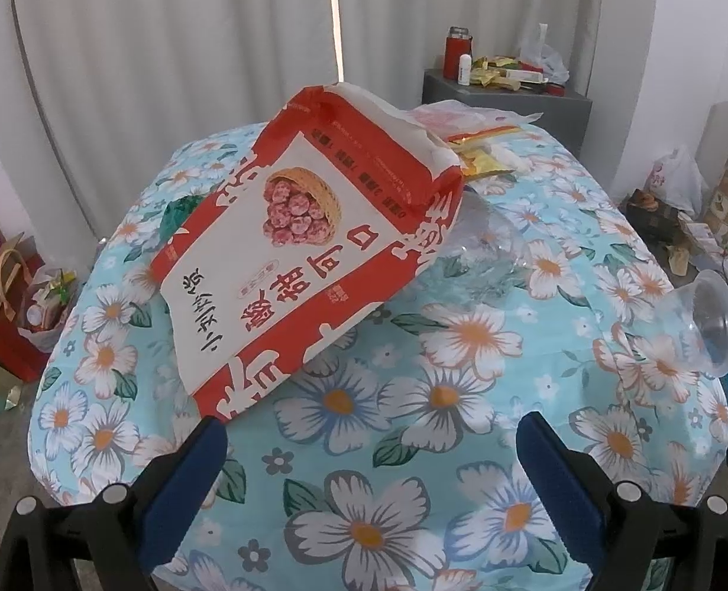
Question: Point (290, 263) is how far from the camera?
Answer: About 224 mm

Question: how far past point (258, 451) is point (98, 340), depth-wise
Answer: About 61 mm

Question: For this image, determine the depth of point (303, 188).
Answer: About 241 mm

Question: Say which is more distant from the camera: point (587, 425) or point (79, 228).
Answer: Point (79, 228)

